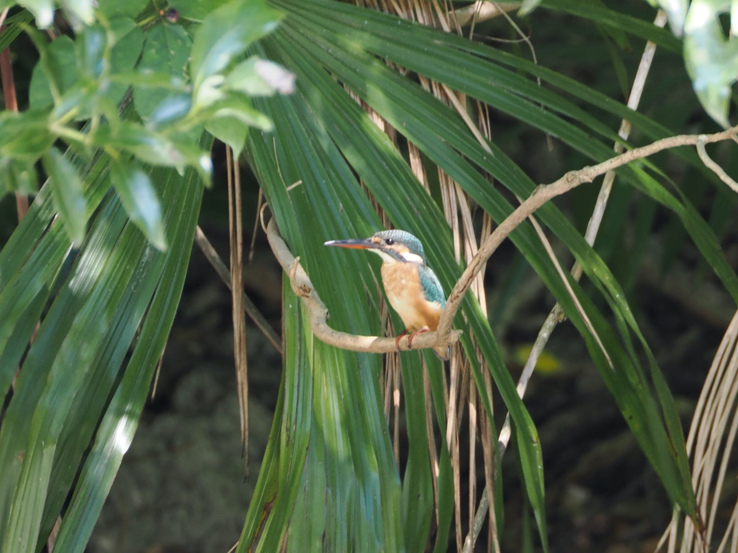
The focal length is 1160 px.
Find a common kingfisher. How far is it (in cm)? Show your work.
Location: (406, 282)
Opposite edges: (378, 233), (447, 358)
Span in the image = √((447 − 378)² + (358 − 233)²) = 143 px
Actual span ≈ 12.4 cm
Distance from the camera = focal length × actual span / span in the image = 1160 × 12.4 / 143 = 100.6 cm
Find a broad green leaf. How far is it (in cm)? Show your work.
Location: (161, 63)
Opposite edges: (142, 117), (176, 25)
Span in the image = √((176 − 142)² + (117 − 25)²) = 98 px
Actual span ≈ 6.0 cm
Distance from the camera = focal length × actual span / span in the image = 1160 × 6.0 / 98 = 71.0 cm
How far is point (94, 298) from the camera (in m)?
0.90
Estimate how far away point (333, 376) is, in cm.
92.4
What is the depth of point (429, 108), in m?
1.00
